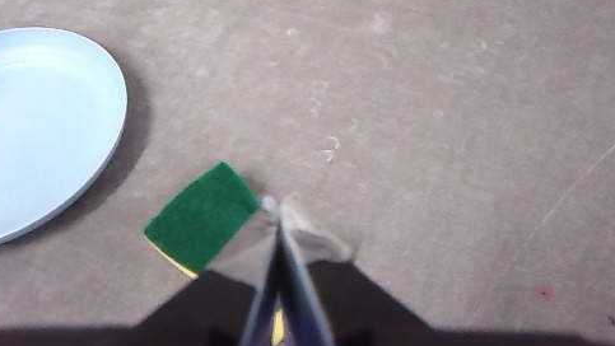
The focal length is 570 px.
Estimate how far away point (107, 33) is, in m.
0.514
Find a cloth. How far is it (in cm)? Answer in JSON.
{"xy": [203, 215], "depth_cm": 34.8}
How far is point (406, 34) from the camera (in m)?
0.486
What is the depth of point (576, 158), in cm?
39.7
